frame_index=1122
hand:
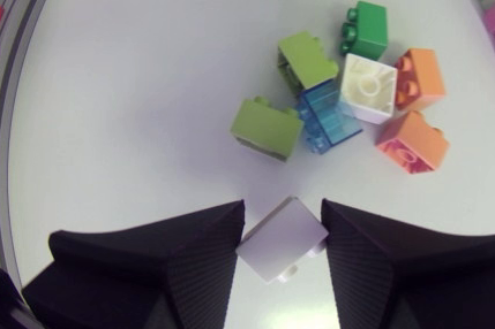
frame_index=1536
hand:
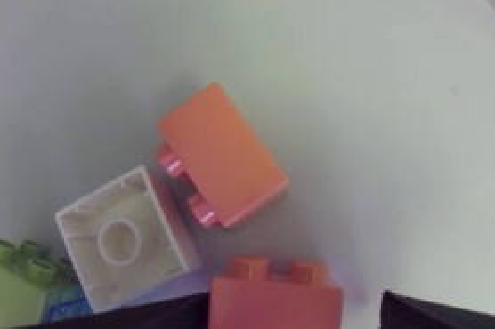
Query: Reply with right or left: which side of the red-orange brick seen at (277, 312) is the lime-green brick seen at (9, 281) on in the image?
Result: left
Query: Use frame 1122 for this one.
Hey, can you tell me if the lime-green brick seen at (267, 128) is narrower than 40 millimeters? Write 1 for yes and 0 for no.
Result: 1
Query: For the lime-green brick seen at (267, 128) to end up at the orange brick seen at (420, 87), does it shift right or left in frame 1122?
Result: right
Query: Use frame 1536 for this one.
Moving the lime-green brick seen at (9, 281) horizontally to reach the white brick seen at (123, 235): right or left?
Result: right
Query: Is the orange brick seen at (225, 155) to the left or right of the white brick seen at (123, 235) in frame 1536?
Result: right
